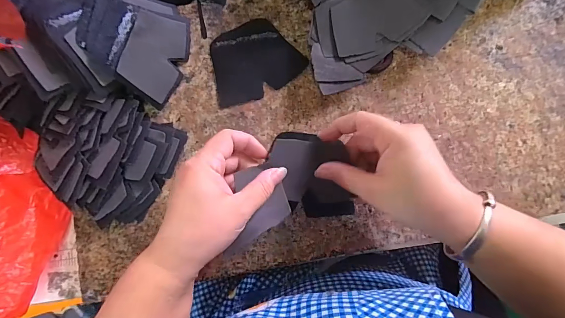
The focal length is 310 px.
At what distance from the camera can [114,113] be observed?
0.30 metres

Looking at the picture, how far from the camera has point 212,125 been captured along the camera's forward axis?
0.33 metres

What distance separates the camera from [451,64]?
1.067 feet

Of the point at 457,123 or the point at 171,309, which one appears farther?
the point at 457,123

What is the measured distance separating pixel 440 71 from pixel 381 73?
0.06 metres

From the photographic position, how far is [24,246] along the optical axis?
0.30 metres

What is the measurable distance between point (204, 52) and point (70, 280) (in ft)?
0.97

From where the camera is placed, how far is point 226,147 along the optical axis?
258 millimetres

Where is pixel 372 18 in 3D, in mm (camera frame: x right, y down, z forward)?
(91, -142, 313)

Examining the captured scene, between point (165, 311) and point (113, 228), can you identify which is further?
point (113, 228)

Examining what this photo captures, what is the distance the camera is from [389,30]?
1.023 feet

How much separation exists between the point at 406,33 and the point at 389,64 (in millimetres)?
33

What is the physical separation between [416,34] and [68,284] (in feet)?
1.50

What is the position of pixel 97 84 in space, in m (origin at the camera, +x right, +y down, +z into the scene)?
(-0.176, -0.071, 0.295)

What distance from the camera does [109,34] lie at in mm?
289

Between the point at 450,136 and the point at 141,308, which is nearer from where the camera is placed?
the point at 141,308

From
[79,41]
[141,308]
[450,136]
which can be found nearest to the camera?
[141,308]

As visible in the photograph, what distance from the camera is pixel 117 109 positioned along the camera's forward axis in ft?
1.00

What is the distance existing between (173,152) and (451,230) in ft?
0.85

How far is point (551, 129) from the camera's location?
1.023ft

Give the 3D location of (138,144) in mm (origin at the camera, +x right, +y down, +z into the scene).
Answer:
(-143, -15, 307)

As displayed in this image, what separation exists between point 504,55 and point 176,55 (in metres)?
0.34

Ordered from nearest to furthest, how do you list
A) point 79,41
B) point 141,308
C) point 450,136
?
point 141,308
point 79,41
point 450,136
